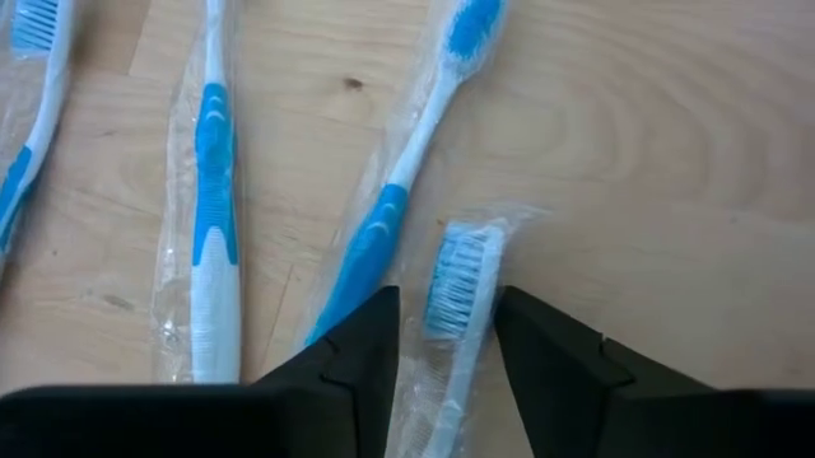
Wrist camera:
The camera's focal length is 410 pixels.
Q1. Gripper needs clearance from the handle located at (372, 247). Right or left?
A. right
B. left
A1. A. right

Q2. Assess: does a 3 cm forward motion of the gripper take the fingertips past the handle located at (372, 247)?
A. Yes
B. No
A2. A. Yes

